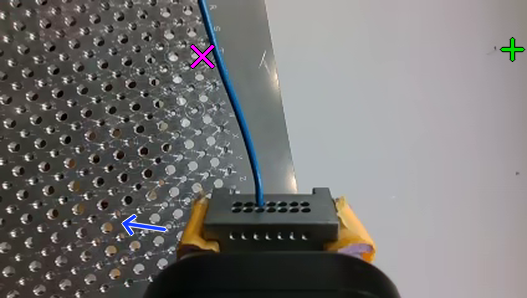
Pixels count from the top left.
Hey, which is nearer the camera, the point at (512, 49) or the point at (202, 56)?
The point at (202, 56)
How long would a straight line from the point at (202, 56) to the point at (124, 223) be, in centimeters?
16.3 cm
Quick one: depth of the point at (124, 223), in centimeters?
32.4 cm
